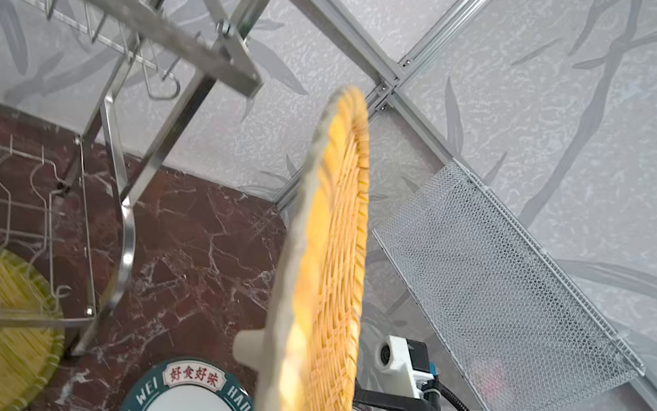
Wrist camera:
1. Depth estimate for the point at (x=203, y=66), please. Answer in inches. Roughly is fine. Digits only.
7
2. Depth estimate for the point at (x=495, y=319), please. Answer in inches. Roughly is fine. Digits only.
26
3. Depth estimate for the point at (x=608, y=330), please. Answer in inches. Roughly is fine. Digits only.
22
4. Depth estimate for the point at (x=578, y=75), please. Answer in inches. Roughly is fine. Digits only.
27
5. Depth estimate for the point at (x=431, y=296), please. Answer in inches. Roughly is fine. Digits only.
26
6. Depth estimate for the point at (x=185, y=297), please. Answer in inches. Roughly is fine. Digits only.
20
